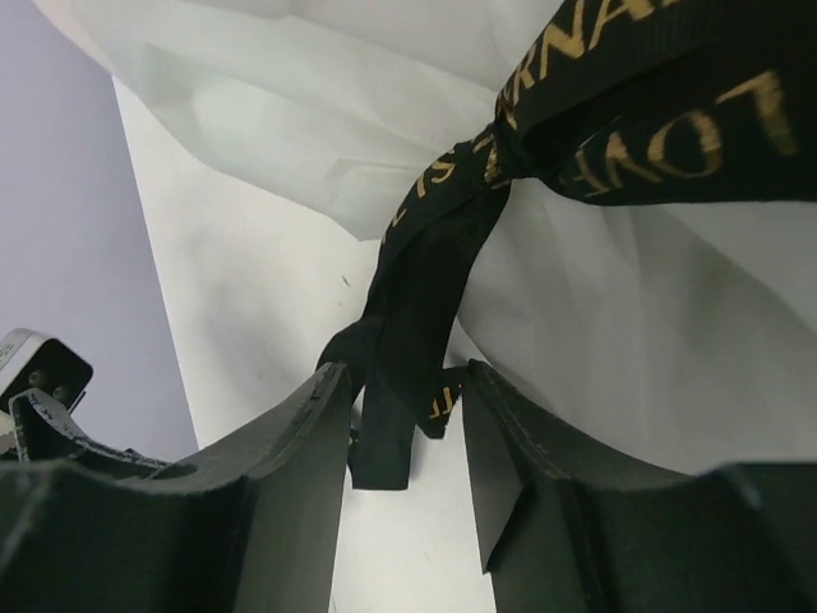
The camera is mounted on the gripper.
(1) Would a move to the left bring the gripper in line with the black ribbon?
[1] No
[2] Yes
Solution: [1] No
